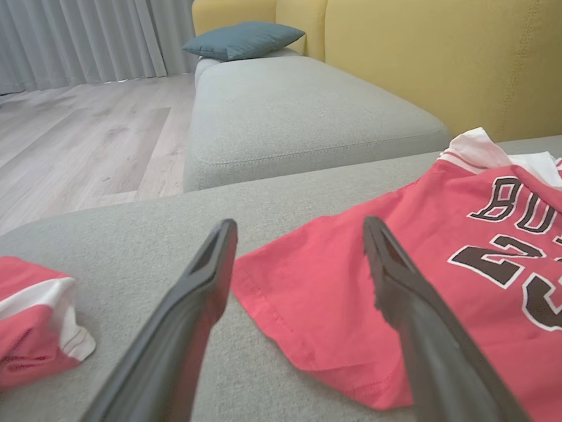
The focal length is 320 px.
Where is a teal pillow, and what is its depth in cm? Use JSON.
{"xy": [242, 39], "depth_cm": 154.7}
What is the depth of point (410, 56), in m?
0.844
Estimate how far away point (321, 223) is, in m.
0.272
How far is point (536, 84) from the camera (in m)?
0.574
